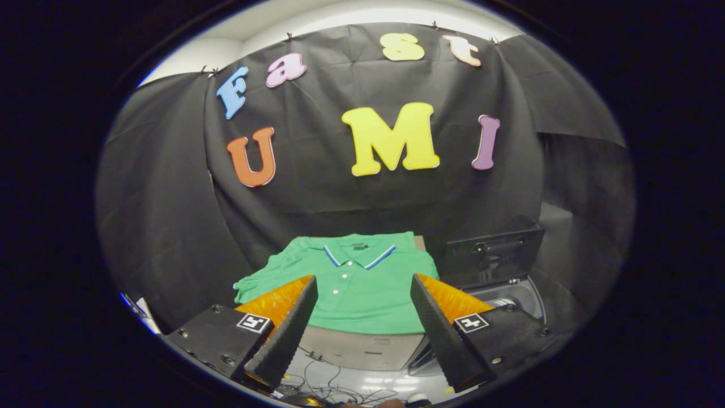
Q1. Along the viewing direction, how far away is the green polo shirt at x=350, y=284 in cm? Digits only.
A1. 29.1

Q2. distance from camera to the spot at x=281, y=290 in cm? Digits only.
A2. 10.2

Q3. i need the depth for the spot at x=292, y=250
Give it in cm. Digits only.
A3. 40.3

Q4. The spot at x=374, y=199 is less than 59 cm from camera, true? Reply YES or NO.
A4. NO

